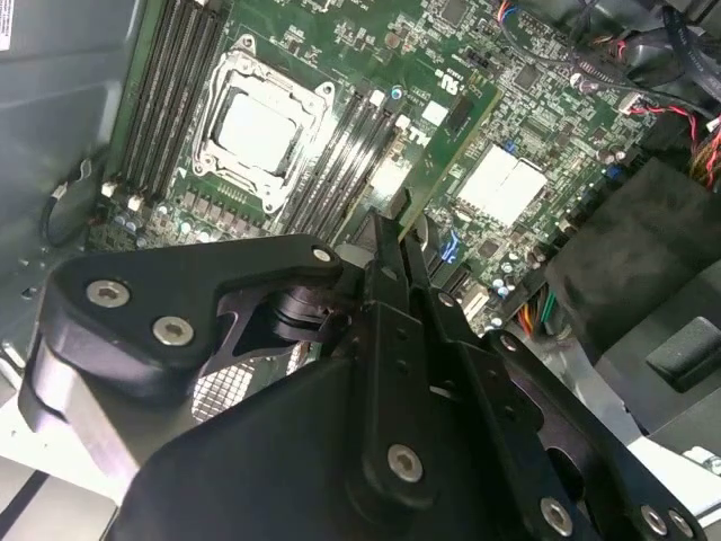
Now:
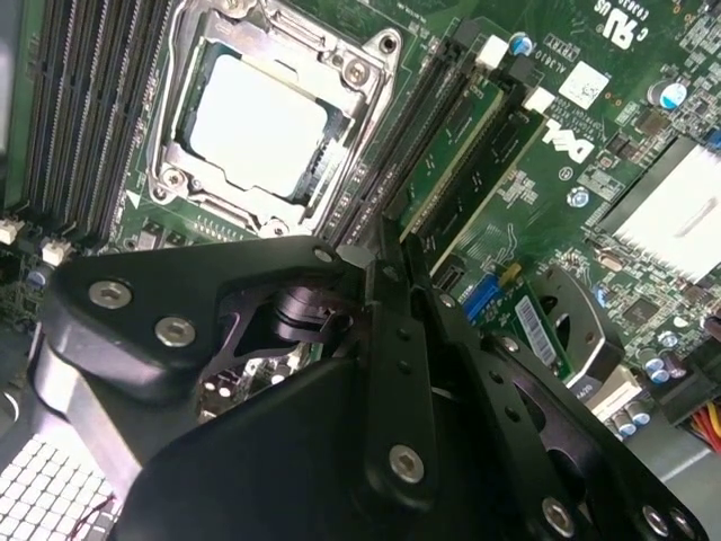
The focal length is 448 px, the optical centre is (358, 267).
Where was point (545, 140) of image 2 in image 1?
[418, 142]
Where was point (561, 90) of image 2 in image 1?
[423, 115]
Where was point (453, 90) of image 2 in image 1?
[362, 114]
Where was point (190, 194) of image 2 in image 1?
[217, 170]
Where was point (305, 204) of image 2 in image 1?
[283, 177]
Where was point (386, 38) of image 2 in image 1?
[327, 86]
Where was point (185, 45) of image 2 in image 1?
[218, 87]
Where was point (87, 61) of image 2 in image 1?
[163, 94]
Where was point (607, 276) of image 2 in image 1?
[464, 225]
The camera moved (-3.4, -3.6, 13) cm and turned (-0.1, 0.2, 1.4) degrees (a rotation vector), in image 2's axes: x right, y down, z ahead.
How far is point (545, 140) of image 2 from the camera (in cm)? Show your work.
Match in image 1: (418, 142)
Lens distortion: small
Without the rotation = (418, 142) rotated by (0.1, -0.2, -1.4) degrees = (413, 140)
Shift in x = 413 − 545 = -132 px
Pixels from centre = 413 − 358 = 55 px
Depth = (focal length × move right − pixels from centre × move ahead) ÷ shift = (448 × (-3.4) − 55 × 13) ÷ (-132) = (-1523.2 − 715) ÷ (-132) = -2238.2 ÷ (-132) = 17.0 cm
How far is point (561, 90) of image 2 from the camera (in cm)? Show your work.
Match in image 1: (423, 115)
Lens distortion: small
Without the rotation = (423, 115) rotated by (0.1, -0.2, -1.4) degrees = (418, 113)
Shift in x = 418 − 561 = -143 px
Pixels from centre = 418 − 358 = 60 px
Depth = (focal length × move right − pixels from centre × move ahead) ÷ shift = (448 × (-3.4) − 60 × 13) ÷ (-143) = (-1523.2 − 780) ÷ (-143) = -2303.2 ÷ (-143) = 16.1 cm
